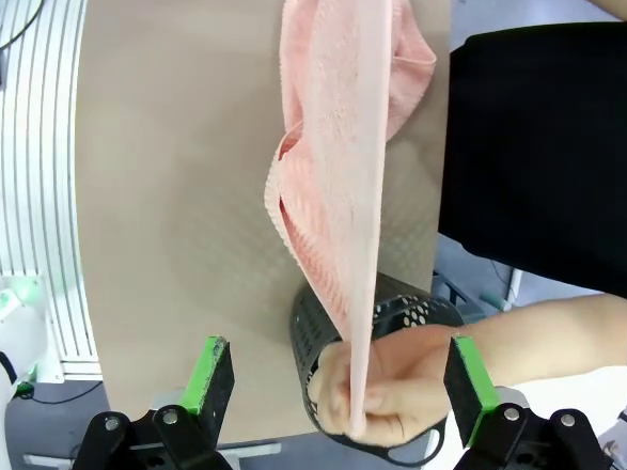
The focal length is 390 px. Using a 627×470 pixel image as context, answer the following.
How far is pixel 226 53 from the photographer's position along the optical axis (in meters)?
0.513

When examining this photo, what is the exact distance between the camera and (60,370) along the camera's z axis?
0.660m

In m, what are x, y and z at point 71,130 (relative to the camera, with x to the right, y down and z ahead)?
(-0.440, -0.190, 0.589)

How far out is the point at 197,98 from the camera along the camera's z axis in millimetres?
516

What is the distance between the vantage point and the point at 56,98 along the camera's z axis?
56.6 cm

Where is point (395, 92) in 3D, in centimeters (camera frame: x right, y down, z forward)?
(13.3, -23.5, 59.6)

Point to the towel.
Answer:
[346, 196]

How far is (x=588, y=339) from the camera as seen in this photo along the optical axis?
0.369 m

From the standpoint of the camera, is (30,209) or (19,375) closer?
(19,375)

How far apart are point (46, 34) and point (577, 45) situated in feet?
2.898

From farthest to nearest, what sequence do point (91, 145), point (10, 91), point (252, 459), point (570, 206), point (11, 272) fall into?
1. point (252, 459)
2. point (11, 272)
3. point (10, 91)
4. point (91, 145)
5. point (570, 206)

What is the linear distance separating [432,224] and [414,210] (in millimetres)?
47

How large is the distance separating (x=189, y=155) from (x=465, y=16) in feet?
5.332

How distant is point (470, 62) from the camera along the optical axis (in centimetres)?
61.9

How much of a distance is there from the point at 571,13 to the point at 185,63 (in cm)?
240.8

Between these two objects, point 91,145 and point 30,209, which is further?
point 30,209

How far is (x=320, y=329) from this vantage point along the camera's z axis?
19.20 inches

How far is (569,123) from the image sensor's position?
1.382 ft
